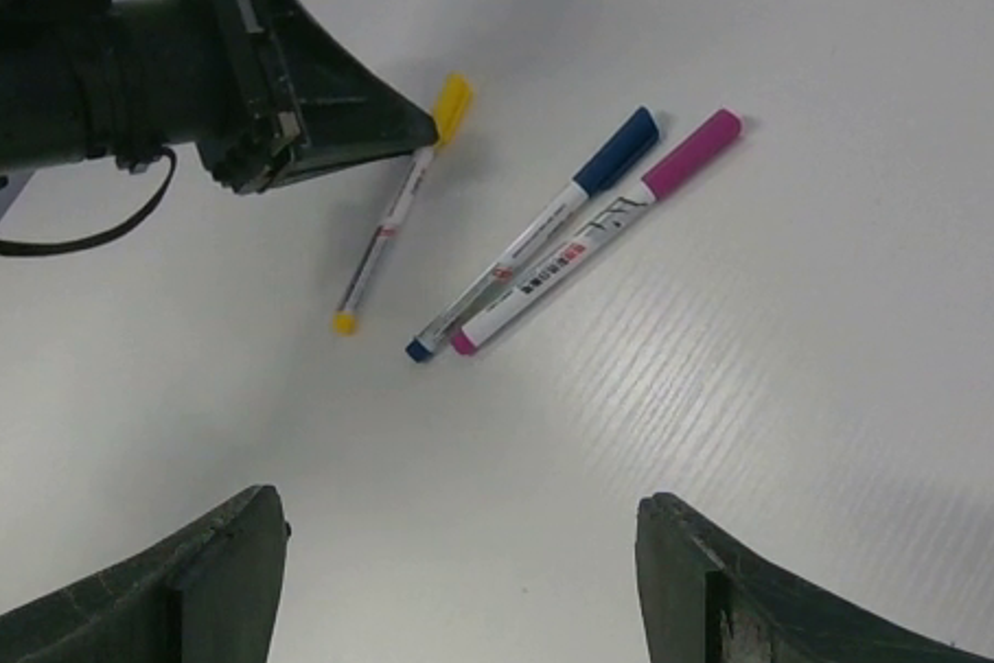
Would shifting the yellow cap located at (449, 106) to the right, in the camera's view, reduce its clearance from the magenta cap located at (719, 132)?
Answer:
Yes
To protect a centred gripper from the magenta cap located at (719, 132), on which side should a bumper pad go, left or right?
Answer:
Right
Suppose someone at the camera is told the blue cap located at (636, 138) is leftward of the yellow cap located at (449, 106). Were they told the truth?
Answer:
No
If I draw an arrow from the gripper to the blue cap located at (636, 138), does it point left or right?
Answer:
Right
